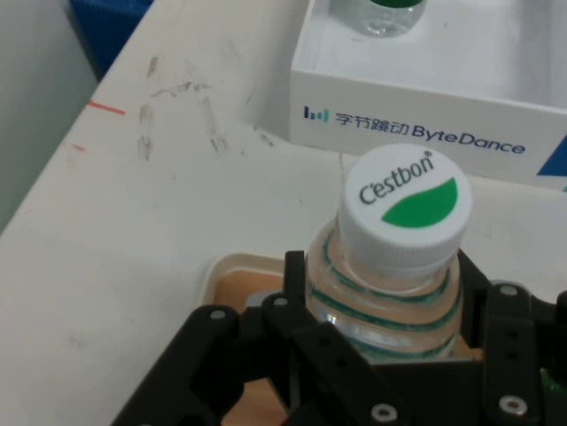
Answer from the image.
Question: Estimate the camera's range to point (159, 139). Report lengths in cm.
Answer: 43.3 centimetres.

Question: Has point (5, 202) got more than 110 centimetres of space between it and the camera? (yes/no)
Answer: No.

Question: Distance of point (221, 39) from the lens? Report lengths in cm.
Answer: 48.7 centimetres.

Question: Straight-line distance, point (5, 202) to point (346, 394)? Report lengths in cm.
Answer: 62.0 centimetres.

